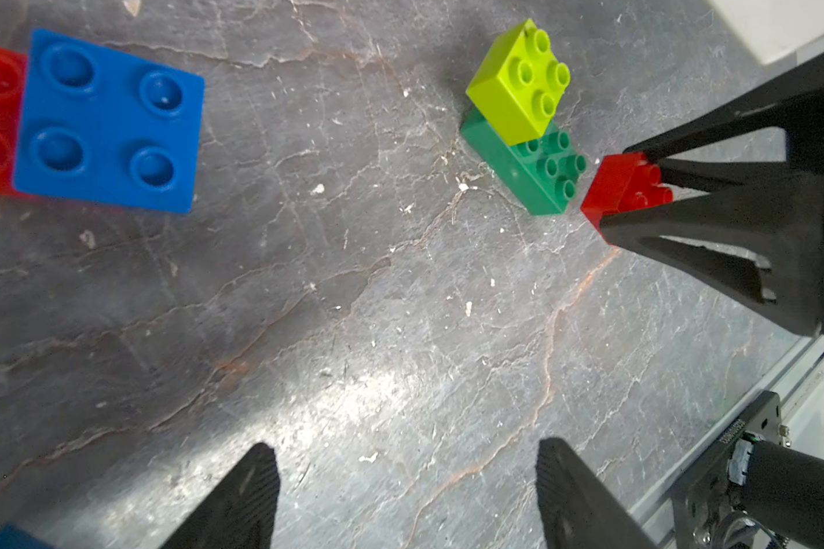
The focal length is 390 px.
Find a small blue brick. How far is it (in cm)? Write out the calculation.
Pixel: (112, 112)
Opposite edges: (100, 202), (120, 52)
Span in the image = √((120 − 100)² + (202 − 52)²) = 151 px
Real span ≈ 3.1 cm
Distance = focal length × real span ÷ span in the image = 390 × 3.1 ÷ 151 = 8.0 cm
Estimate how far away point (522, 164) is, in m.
0.180
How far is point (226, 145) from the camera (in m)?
0.132
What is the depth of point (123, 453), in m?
0.116
